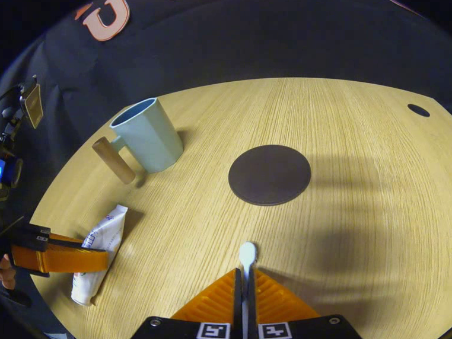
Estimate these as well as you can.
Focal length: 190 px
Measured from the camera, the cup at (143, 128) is 18.3 cm away.
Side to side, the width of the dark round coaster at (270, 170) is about 8.4 cm.
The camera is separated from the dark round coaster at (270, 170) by 19.2 cm.
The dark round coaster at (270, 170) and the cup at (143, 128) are 15.2 cm apart.
